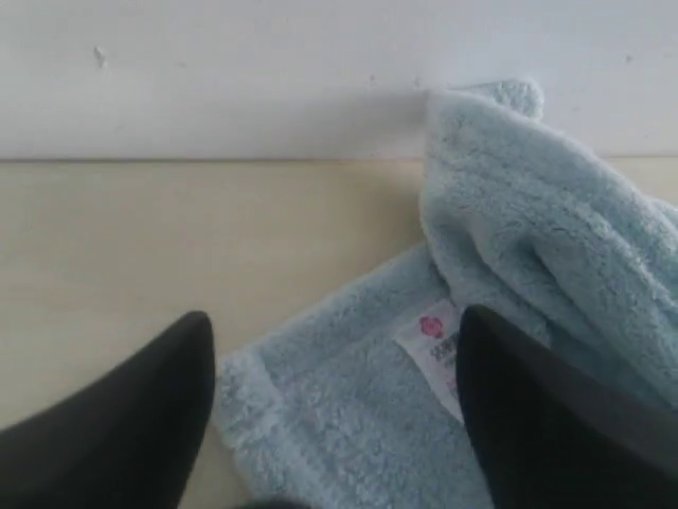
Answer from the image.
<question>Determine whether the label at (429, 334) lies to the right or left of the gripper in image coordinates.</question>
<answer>Right</answer>
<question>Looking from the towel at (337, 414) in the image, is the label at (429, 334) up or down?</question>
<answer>Up</answer>
